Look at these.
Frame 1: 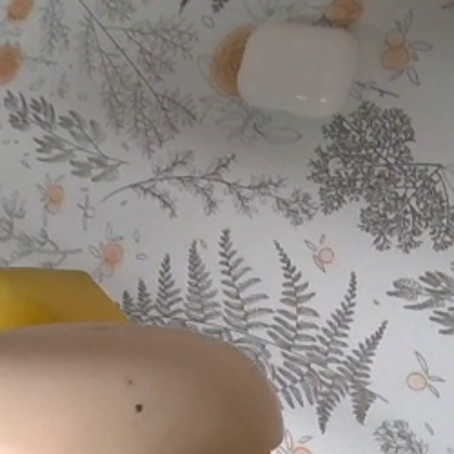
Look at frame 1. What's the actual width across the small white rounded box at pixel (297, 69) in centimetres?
5.7 cm
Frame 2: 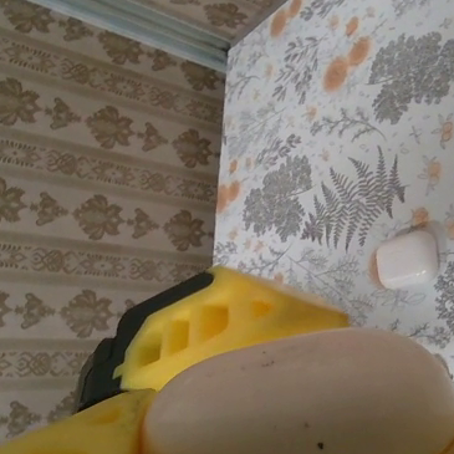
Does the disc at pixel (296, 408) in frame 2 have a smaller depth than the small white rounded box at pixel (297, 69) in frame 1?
yes
